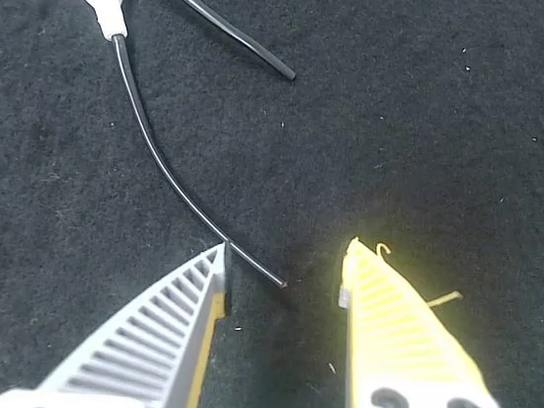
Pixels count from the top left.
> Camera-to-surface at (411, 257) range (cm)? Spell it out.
eighteen centimetres
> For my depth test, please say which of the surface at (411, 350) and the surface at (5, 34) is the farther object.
the surface at (5, 34)
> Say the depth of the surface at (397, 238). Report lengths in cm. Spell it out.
eighteen centimetres
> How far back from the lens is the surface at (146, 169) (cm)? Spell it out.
seventeen centimetres
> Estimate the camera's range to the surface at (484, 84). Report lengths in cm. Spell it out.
twenty-one centimetres
